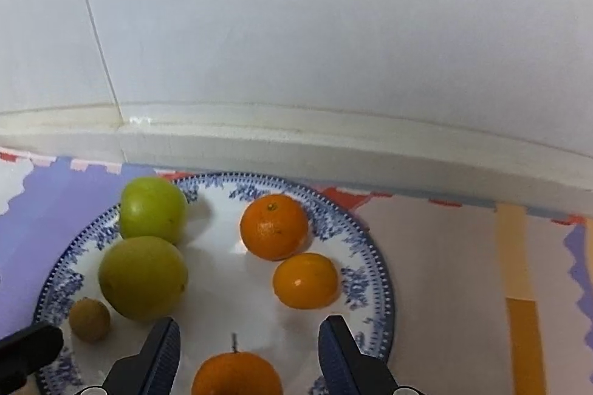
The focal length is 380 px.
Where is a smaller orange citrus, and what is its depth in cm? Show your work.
Location: (305, 279)
Opposite edges: (271, 281), (340, 281)
Size in pixels = 340 - 271 = 69 px
Actual size ≈ 3.8 cm
Depth = focal length · actual size / size in pixels = 380 · 3.8 / 69 = 20.9 cm
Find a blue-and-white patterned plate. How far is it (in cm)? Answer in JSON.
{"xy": [372, 287], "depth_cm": 20.2}
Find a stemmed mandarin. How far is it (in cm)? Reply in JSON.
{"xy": [236, 392], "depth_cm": 14.5}
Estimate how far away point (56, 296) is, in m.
0.22
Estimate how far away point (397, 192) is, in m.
0.26
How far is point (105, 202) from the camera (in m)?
0.29
